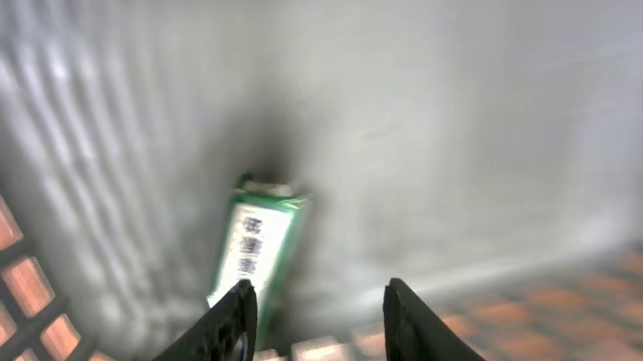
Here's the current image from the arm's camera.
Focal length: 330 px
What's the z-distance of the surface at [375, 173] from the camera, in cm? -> Its depth is about 18.6 cm.
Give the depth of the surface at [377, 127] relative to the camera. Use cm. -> Approximately 17.9 cm.
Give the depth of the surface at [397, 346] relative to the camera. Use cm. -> Somewhere near 8.1 cm.
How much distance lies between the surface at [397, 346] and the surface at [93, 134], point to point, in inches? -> Close to 6.6 in.
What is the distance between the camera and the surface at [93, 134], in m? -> Its depth is about 0.160 m.
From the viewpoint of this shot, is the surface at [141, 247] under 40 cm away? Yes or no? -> Yes.
